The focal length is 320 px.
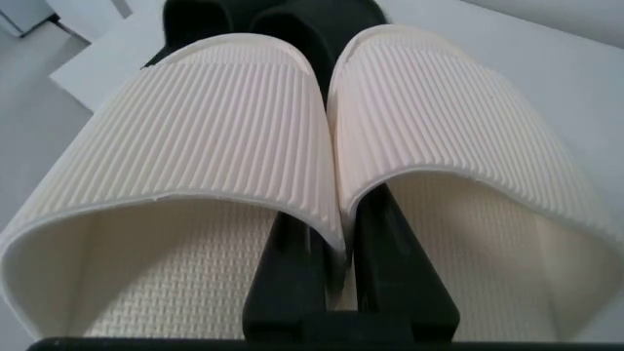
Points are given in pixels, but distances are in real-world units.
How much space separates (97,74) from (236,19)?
0.521 ft

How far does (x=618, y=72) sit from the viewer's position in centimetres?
27.5

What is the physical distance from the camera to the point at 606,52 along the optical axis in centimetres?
28.8

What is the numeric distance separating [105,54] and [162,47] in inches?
2.36

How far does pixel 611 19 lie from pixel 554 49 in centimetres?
4.3

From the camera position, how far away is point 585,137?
24.6 centimetres

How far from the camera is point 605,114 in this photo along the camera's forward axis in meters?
0.255

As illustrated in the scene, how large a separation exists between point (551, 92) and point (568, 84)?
0.76 inches

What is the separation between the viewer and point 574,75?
0.276m

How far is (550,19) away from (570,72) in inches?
2.47

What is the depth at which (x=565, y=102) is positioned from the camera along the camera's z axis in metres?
0.263

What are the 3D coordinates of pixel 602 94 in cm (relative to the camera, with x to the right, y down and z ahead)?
(24.6, -6.8, 26.5)

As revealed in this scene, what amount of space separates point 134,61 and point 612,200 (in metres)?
0.426

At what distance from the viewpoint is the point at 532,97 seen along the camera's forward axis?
268 millimetres

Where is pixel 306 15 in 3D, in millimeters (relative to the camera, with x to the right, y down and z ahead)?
(-3, -124, 245)

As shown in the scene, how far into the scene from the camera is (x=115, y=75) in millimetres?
313

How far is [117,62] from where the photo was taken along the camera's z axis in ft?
1.051

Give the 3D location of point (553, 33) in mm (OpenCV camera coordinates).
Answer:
(234, -137, 303)
